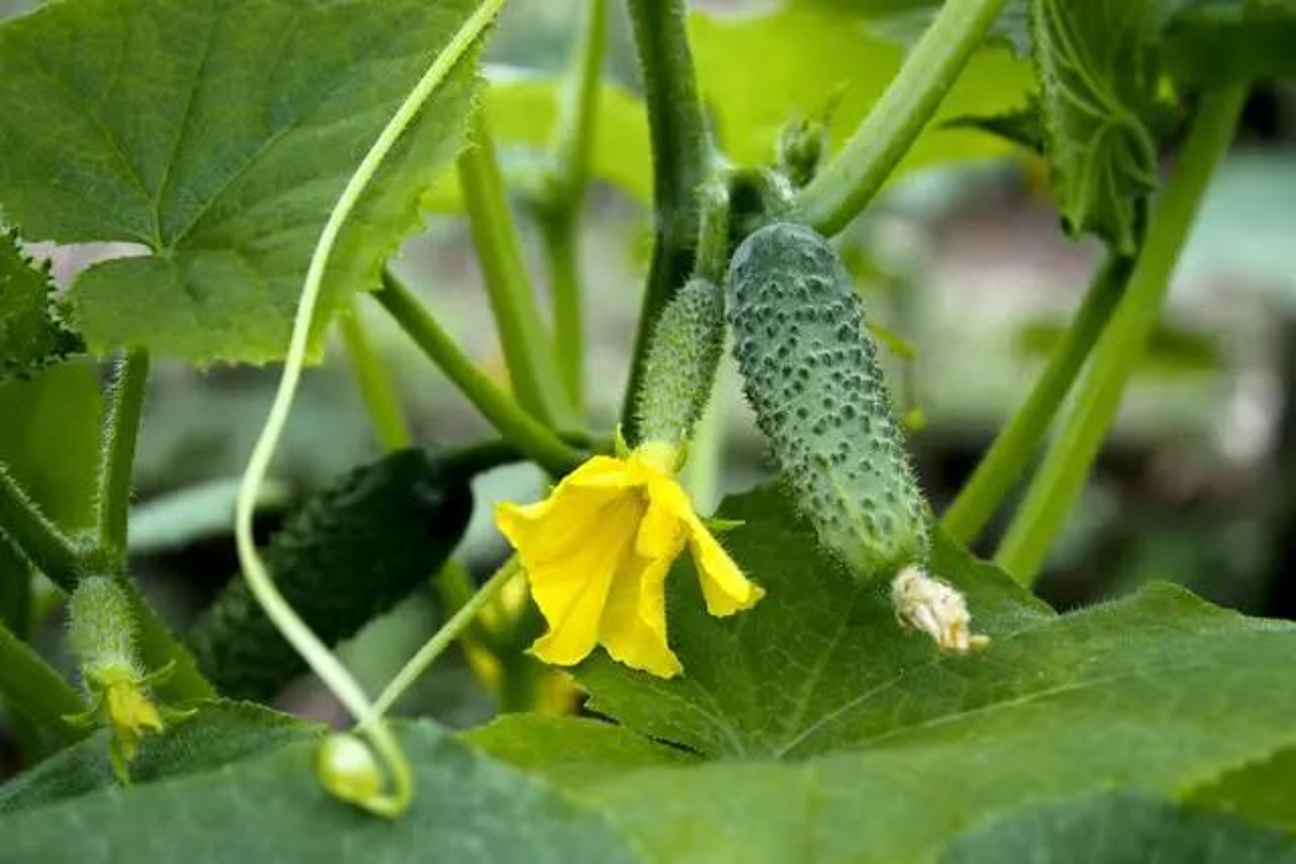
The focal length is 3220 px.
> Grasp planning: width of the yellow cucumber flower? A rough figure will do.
5 centimeters
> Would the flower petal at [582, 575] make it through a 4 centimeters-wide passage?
Yep
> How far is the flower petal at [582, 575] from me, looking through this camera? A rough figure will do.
61 centimeters
